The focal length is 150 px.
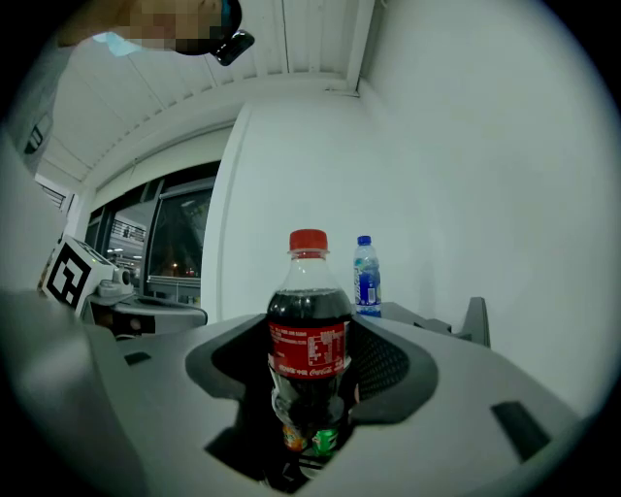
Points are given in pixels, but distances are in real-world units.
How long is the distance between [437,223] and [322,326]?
0.666 m

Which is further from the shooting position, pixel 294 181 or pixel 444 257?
pixel 294 181

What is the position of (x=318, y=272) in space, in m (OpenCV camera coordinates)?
(0.005, 0.017, 0.095)

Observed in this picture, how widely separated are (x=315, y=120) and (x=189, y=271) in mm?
1380

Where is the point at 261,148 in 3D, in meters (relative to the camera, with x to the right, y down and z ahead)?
(-0.296, -0.596, 0.766)

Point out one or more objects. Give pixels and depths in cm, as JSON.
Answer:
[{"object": "cola bottle", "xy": [309, 340], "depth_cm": 7.3}]

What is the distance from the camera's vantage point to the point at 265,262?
24.33 inches

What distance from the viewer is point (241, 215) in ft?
2.200

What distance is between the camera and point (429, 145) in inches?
17.88

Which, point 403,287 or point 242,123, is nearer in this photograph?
point 403,287

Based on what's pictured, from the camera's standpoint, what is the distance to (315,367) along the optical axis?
7.1 cm

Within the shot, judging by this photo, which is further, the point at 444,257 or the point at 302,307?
the point at 444,257

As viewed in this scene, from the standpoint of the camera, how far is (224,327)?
6.4 cm

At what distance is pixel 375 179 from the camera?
2.284ft

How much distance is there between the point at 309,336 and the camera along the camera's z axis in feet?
0.240

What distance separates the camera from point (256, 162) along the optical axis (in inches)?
29.17

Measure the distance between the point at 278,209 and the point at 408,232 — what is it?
630mm

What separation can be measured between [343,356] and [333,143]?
38.14 inches
